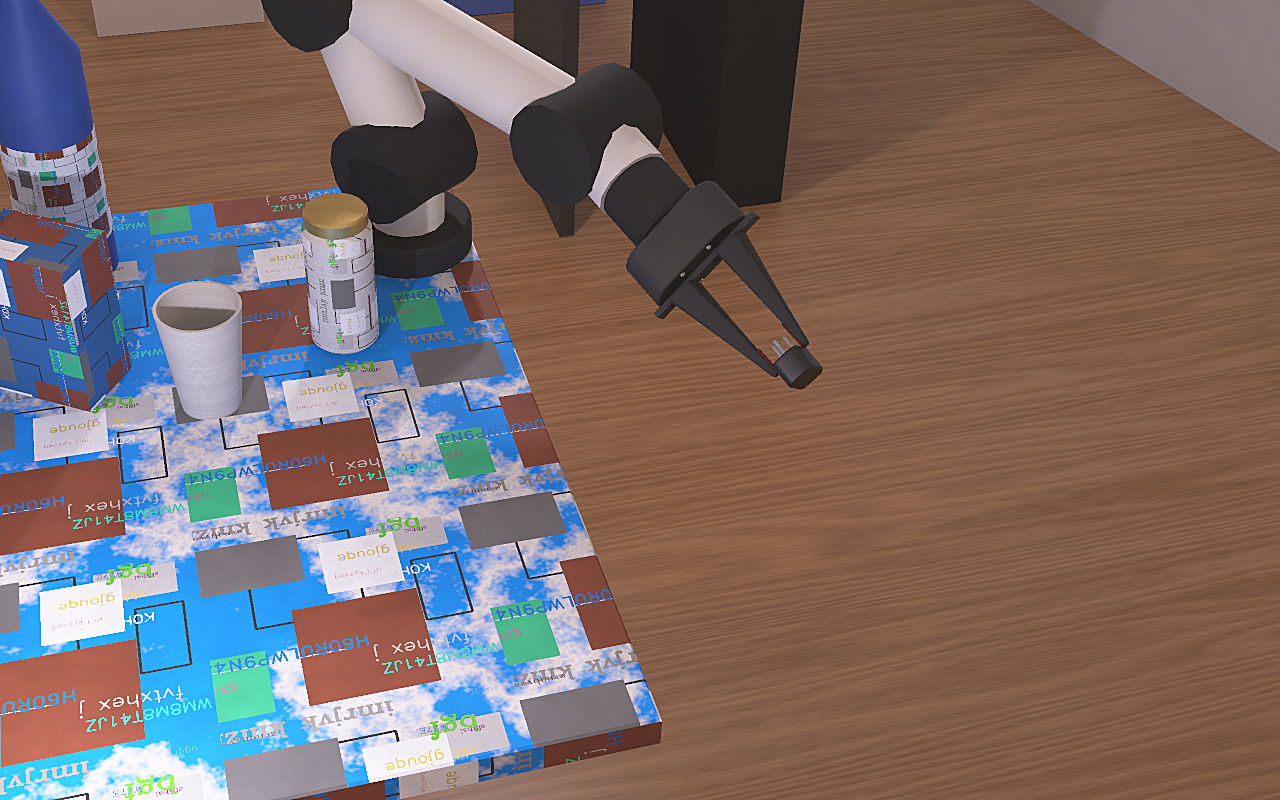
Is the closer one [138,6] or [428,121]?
[428,121]

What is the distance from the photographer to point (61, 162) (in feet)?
5.047

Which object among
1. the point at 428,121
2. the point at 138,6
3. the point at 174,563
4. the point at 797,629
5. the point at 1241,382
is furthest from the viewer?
the point at 138,6

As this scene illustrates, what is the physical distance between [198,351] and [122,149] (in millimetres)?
2351

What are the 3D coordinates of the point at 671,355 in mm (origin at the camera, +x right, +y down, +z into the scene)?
(59, -84, 3125)

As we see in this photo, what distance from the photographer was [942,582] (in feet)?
8.845

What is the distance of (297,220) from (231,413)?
1.032 ft

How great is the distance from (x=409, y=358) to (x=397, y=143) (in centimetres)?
20.7

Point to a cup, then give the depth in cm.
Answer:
(206, 351), 142.5 cm

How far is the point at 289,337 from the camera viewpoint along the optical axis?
1.581m

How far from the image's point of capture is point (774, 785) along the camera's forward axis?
2.368m

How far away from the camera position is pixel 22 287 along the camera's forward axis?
4.632 ft

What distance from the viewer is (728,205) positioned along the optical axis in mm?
1465

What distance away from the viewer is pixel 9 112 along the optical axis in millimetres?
1500

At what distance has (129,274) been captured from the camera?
1648mm

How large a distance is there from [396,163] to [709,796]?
115.0 cm

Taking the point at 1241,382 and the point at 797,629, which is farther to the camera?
the point at 1241,382

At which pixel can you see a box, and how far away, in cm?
[58,312], 141.7 cm

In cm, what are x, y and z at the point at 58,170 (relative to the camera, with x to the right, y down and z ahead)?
(-54.1, -21.4, 154.2)
